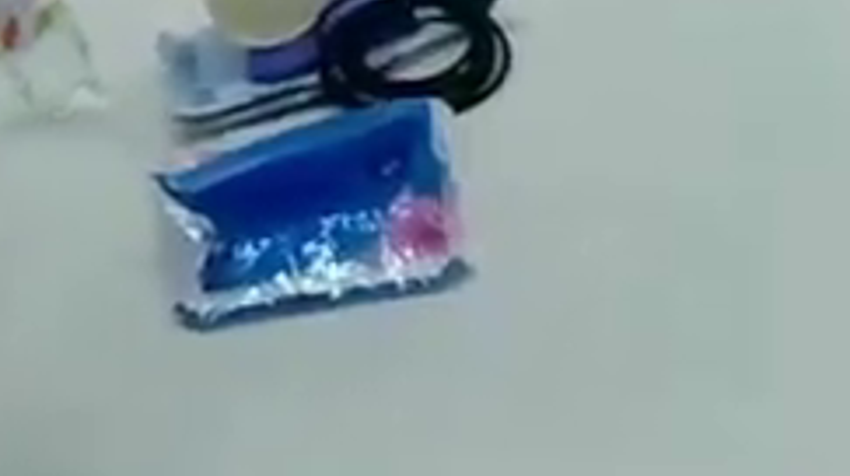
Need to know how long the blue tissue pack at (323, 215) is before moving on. roughly 12.6cm
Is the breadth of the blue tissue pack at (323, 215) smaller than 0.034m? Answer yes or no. no
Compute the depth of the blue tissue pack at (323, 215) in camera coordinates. roughly 32.8cm
